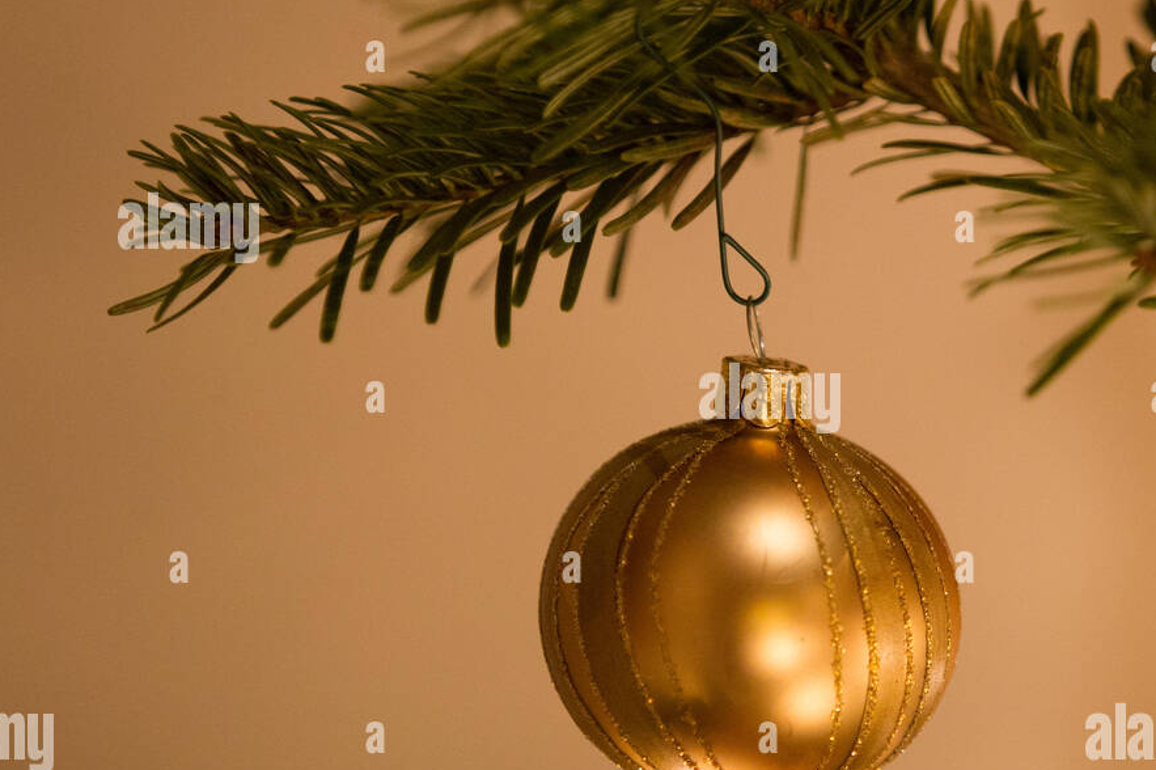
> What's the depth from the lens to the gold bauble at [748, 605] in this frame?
257 millimeters
